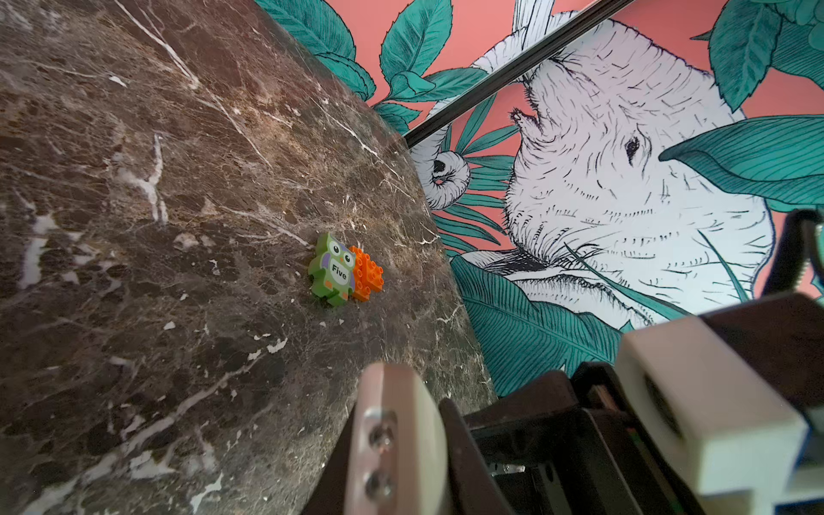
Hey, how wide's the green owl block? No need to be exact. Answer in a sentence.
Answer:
The width across the green owl block works out to 2 inches.
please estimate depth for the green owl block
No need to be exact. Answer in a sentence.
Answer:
In this image, the depth of the green owl block is roughly 12 inches.
